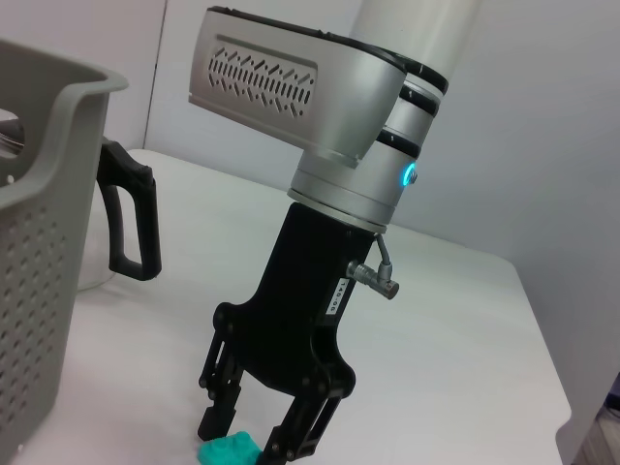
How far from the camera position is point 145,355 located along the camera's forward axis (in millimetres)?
421

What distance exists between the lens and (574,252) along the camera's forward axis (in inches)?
33.74

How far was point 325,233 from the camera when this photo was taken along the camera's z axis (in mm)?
276

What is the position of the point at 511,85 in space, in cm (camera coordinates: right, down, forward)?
(28.2, -20.5, 80.6)

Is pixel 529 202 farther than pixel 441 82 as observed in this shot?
Yes

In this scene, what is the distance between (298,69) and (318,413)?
16.0cm

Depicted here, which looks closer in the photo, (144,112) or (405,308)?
(405,308)

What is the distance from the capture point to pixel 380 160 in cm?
26.8

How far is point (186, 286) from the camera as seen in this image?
53.6 centimetres

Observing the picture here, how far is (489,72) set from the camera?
807 mm

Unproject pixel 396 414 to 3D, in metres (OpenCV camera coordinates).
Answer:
(0.067, 0.129, 0.431)

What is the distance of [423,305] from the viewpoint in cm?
63.2

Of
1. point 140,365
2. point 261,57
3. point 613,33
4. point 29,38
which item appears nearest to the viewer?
point 261,57

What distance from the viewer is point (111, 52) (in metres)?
0.763

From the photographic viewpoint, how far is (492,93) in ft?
2.672

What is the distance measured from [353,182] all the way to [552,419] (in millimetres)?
324

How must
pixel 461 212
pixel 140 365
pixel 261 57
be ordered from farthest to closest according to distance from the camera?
pixel 461 212
pixel 140 365
pixel 261 57

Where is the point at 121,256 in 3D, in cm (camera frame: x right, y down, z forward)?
(-14.8, 1.6, 48.2)

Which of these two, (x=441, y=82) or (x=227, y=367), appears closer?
(x=441, y=82)

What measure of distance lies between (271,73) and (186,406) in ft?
0.744

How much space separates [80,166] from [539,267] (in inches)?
29.73

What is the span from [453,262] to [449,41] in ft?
1.856

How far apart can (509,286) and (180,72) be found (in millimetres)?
564
